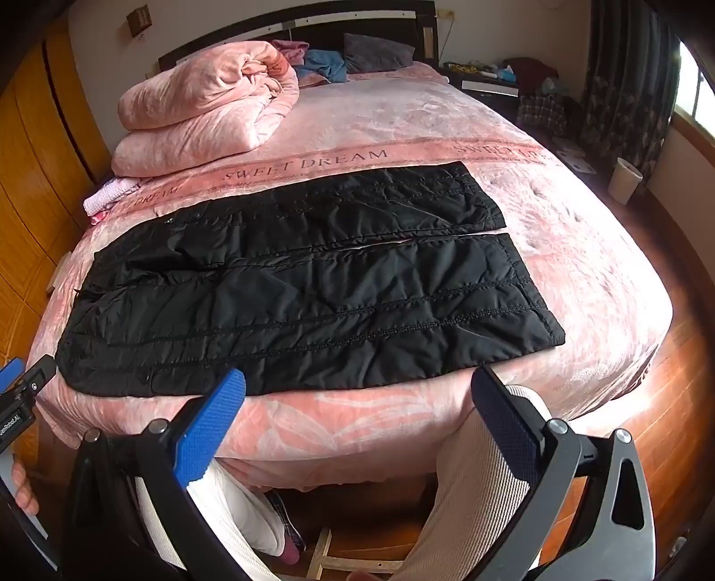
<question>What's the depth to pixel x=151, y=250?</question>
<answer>Roughly 0.363 m from the viewpoint.</answer>
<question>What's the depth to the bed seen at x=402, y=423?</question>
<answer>Roughly 0.238 m from the viewpoint.</answer>
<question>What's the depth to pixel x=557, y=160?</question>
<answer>Roughly 0.538 m from the viewpoint.</answer>
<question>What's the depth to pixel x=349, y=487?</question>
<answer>Roughly 0.532 m from the viewpoint.</answer>
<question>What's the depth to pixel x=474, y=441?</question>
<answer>Roughly 0.207 m from the viewpoint.</answer>
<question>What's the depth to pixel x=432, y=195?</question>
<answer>Roughly 0.411 m from the viewpoint.</answer>
